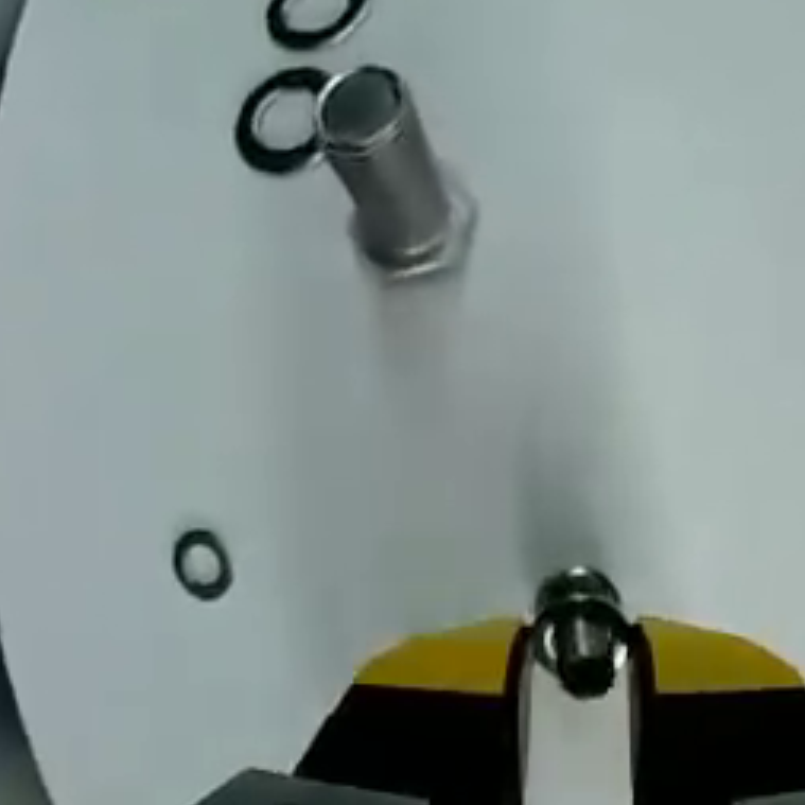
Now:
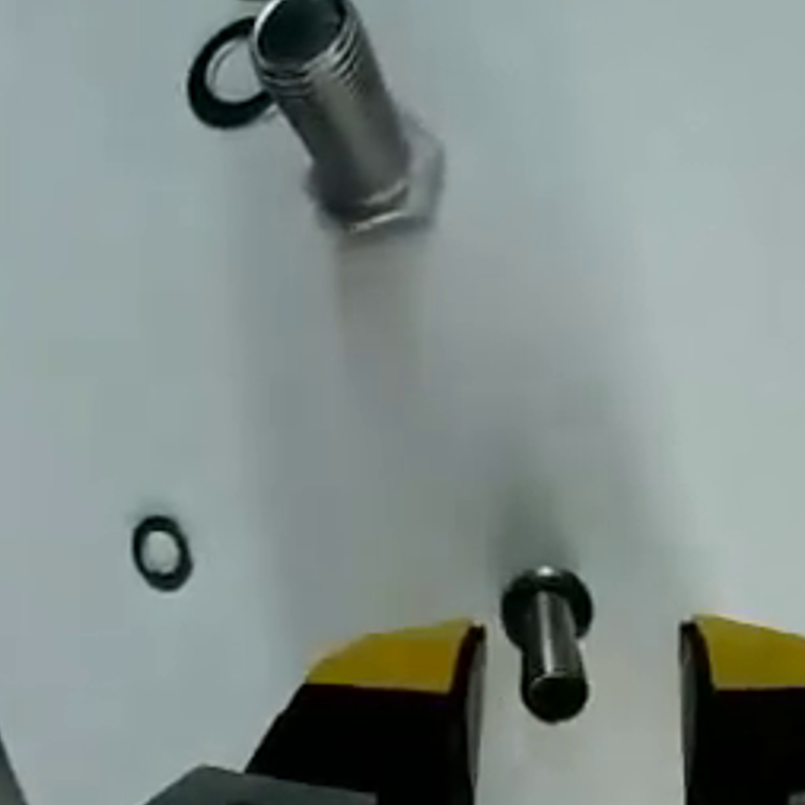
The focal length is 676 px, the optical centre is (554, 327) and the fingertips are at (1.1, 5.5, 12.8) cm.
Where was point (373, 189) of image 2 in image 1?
[414, 241]
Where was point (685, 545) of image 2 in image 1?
[689, 558]
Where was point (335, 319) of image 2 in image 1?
[372, 356]
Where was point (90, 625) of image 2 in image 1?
[130, 633]
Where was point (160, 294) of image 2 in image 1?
[207, 323]
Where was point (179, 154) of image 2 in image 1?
[224, 189]
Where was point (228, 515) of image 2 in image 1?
[262, 530]
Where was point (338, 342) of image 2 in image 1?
[375, 377]
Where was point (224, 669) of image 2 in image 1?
[257, 675]
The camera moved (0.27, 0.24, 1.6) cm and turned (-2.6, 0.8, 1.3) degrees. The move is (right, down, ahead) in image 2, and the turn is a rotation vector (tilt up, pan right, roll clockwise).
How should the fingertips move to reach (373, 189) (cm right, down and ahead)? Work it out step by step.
In image 1: (414, 241)
Lens distortion: too large to triangulate
Depth ≈ 13.9 cm
Right of the camera ≈ -3.9 cm
Down from the camera ≈ -3.0 cm
Offset = (right, down, depth) - fingertips = (-3.9, -3.0, 13.9) - (1.1, 5.5, 12.8) = (-5.0, -8.5, 1.1) cm
Would the fingertips close on that exact spot? no
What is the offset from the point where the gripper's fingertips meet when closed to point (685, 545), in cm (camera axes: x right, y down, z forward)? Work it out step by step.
In image 1: (689, 558)
Lens distortion: too large to triangulate
Depth ≈ 14.6 cm
Right of the camera ≈ 3.0 cm
Down from the camera ≈ 5.0 cm
Offset = (right, down, depth) - fingertips = (3.0, 5.0, 14.6) - (1.1, 5.5, 12.8) = (1.9, -0.5, 1.8) cm
Would the fingertips close on that exact spot? no
